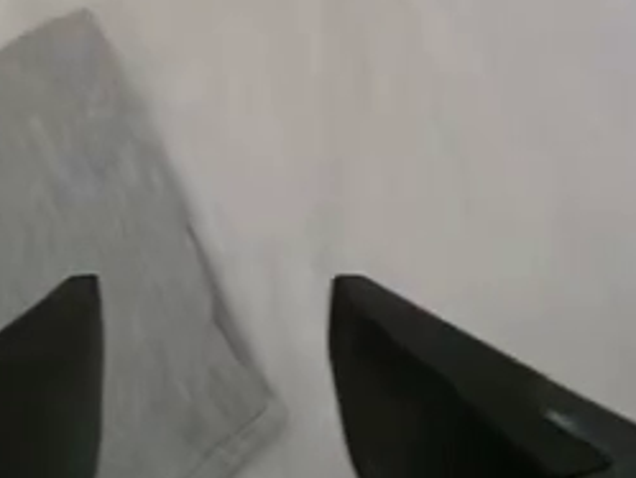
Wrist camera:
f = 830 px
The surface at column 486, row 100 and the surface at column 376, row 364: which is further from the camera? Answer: The surface at column 486, row 100
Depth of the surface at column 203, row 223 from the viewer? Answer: Approximately 7 inches
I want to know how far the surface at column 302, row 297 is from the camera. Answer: Approximately 7 inches
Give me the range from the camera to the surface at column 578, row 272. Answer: Approximately 7 inches
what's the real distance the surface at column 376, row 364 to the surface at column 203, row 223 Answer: Approximately 4 inches
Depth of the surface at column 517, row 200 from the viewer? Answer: Approximately 7 inches
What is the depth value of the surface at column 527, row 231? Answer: Approximately 7 inches
